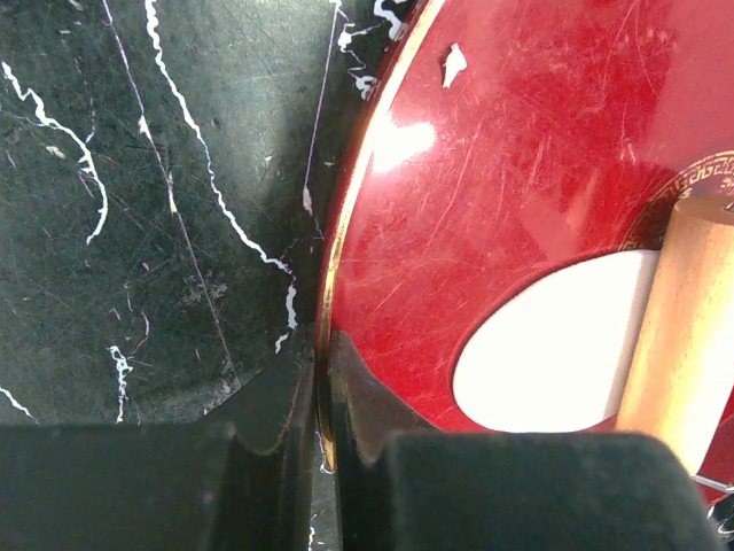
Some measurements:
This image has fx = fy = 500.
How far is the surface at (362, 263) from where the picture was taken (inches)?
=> 5.4 inches
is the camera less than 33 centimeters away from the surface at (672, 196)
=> yes
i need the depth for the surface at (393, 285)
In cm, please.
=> 14.6 centimeters
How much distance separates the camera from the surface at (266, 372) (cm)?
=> 10.4 centimeters
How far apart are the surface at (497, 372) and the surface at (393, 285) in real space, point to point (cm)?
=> 6.2 centimeters
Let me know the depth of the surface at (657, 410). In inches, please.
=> 7.5 inches
